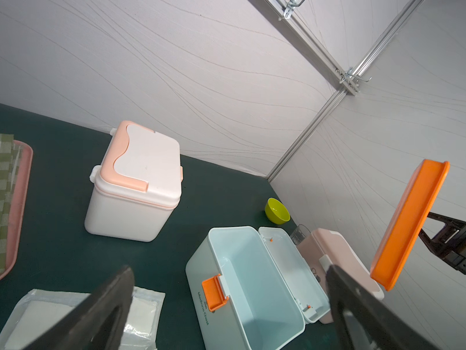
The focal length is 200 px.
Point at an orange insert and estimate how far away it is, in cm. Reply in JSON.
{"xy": [429, 175], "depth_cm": 31.6}
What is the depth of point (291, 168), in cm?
104.8
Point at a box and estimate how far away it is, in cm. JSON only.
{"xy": [137, 178], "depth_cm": 35.6}
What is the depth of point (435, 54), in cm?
68.2
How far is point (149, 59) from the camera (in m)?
0.571
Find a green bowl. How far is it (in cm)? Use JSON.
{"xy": [277, 214], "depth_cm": 82.9}
